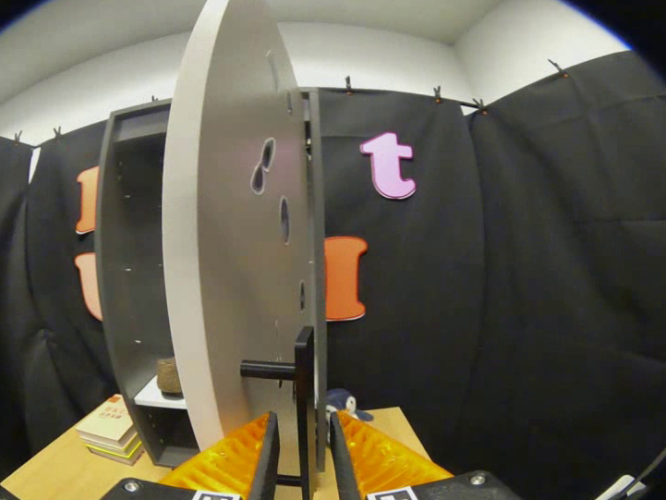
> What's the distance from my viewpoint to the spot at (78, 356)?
Approximately 772 mm
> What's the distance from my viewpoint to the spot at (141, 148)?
Approximately 482 mm
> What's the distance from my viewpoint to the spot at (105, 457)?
Approximately 415 mm
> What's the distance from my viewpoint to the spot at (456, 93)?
Approximately 1030 mm
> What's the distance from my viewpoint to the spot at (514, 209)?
Approximately 878 mm
